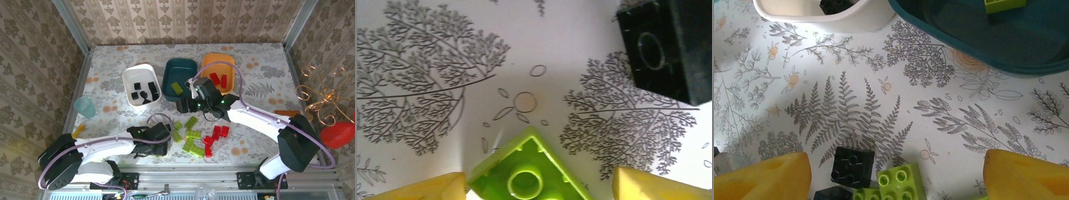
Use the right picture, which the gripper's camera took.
* **estimated depth of the white tray near column 814, row 20:** 23.0 cm
* **estimated depth of the dark teal tray near column 1050, row 27:** 20.7 cm
* **in-plane offset from the gripper axis to the white tray near column 814, row 20:** left by 7.2 cm; up by 1.1 cm
* **tool-frame up/down offset to the dark teal tray near column 1050, row 27:** up by 1.3 cm
* **the dark teal tray near column 1050, row 27 offset from gripper (L/R):** right by 12.7 cm
